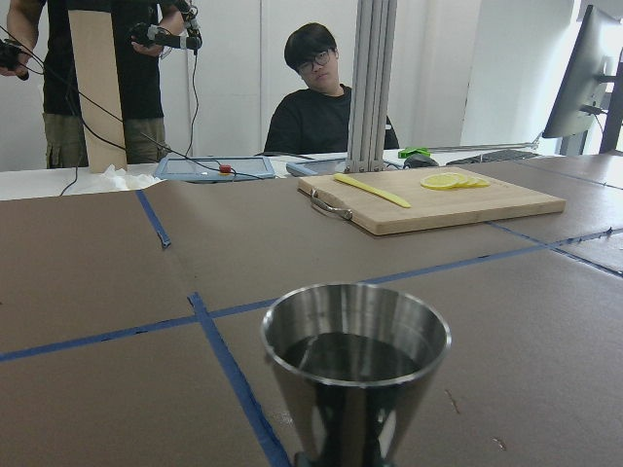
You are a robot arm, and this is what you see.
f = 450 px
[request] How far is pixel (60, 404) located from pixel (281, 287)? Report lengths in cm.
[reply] 19.5
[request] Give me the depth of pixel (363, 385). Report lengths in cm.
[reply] 15.0
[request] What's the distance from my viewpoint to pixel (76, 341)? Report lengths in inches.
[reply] 12.6
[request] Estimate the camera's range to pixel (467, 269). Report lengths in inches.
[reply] 18.2
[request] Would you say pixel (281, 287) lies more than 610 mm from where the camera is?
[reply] no
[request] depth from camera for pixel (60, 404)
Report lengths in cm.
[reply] 26.1
